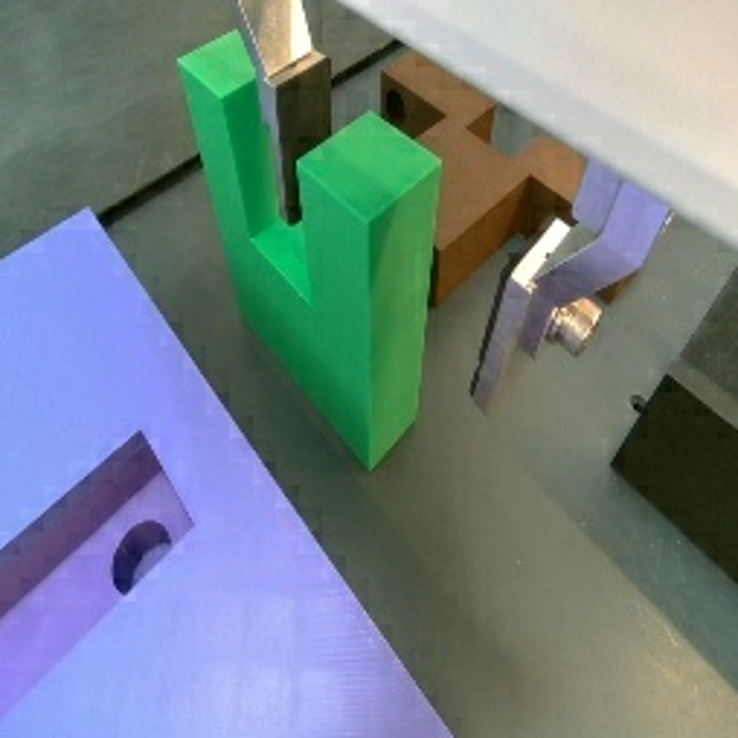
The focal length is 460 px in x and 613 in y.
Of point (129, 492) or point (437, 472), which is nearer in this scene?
point (129, 492)

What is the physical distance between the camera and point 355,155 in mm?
131

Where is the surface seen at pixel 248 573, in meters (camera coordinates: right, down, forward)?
(-0.032, 0.041, 0.120)

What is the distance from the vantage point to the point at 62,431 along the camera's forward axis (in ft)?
0.468

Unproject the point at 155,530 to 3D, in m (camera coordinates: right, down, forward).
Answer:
(-0.073, 0.042, 0.154)

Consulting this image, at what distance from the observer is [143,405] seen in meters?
0.147

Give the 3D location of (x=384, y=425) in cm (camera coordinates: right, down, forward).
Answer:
(0.6, 1.7, 18.5)

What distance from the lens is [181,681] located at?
0.108m

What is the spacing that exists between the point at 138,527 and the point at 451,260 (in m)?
0.162

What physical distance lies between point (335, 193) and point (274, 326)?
94 mm

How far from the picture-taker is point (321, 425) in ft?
0.675

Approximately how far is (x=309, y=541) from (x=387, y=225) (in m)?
0.068

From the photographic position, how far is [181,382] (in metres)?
0.151

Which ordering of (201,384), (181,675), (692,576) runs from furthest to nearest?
(692,576)
(201,384)
(181,675)

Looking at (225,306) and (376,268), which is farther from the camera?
(225,306)

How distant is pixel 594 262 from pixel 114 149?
0.281 meters

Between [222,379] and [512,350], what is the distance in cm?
14.7

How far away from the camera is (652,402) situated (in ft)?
0.545

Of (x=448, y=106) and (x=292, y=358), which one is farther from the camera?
(x=448, y=106)

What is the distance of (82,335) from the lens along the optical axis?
0.529ft

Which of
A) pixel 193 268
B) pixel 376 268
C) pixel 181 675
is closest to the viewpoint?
pixel 181 675

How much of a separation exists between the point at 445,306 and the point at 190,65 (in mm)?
143

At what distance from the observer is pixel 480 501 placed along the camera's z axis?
188mm
